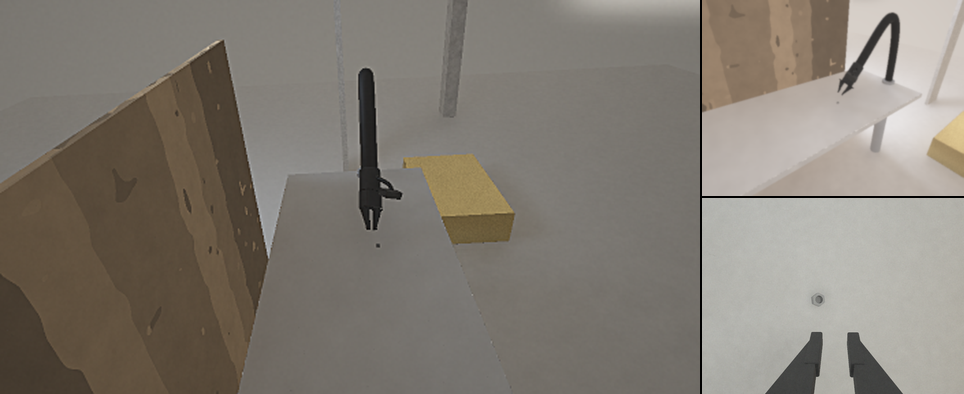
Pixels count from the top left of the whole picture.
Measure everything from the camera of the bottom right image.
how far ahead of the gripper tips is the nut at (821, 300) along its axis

5.1 cm more.

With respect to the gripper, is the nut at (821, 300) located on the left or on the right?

Hmm, left.

